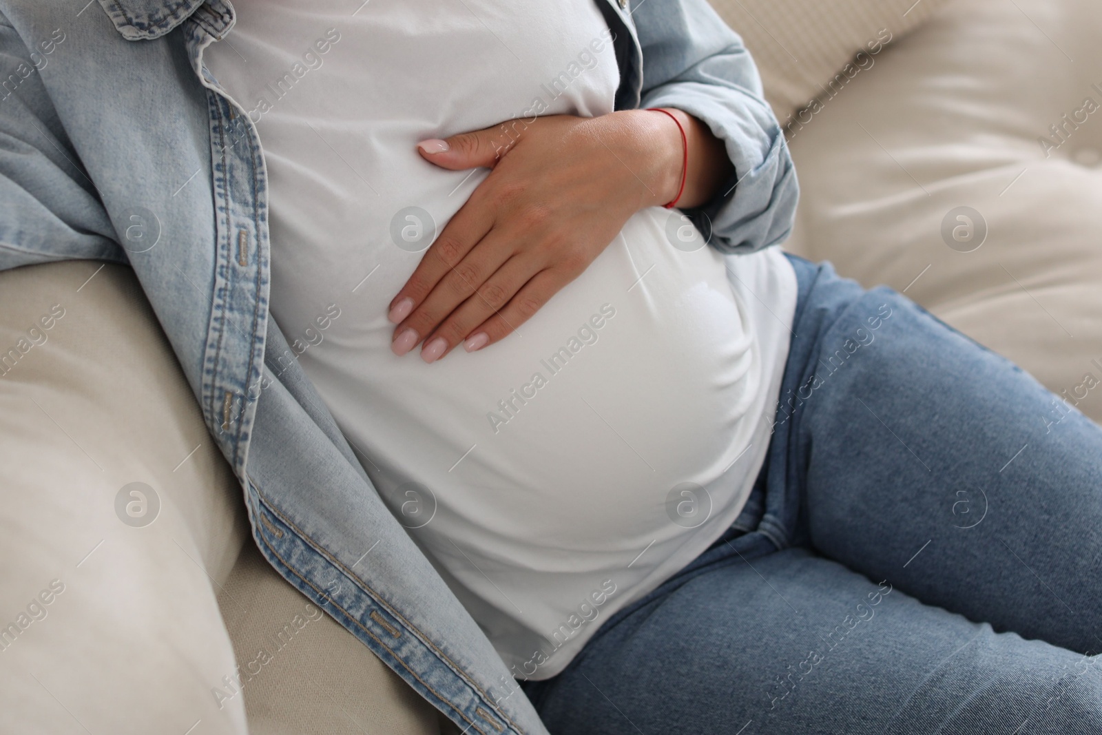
measured depth of the red string bracelet (mm)	542
measured distance the red string bracelet at pixel (x=684, y=156) to the surface at (x=285, y=550) (mm)	298
Euclidean distance the surface at (x=622, y=346) to the surface at (x=370, y=443) (mm)	136
